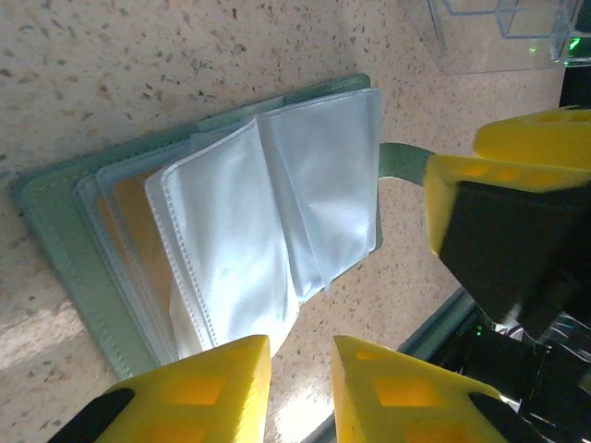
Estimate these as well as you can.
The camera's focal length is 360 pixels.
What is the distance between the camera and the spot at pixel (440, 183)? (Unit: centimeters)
13.1

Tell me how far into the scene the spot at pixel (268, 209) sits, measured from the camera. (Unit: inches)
5.7

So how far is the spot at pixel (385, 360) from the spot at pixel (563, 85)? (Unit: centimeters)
63.7

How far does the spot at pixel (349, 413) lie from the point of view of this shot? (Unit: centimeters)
6.4

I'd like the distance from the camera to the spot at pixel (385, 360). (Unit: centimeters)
7.4

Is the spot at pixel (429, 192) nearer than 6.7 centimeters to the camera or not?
no

